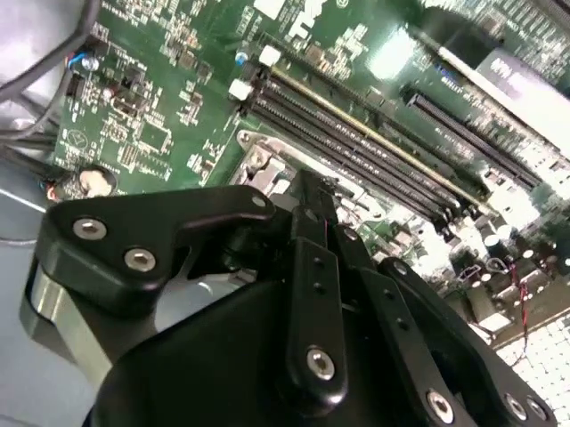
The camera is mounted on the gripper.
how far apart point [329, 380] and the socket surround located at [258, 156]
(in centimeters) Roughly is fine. I'd say 15 cm.
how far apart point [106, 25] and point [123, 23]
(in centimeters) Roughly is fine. I'd say 1 cm.
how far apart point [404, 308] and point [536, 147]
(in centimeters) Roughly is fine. I'd say 15 cm.
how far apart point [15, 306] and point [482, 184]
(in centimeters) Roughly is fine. I'd say 27 cm.
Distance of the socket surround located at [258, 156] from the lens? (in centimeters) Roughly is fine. Looks like 20 cm.
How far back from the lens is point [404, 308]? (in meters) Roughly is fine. Approximately 0.09 m.
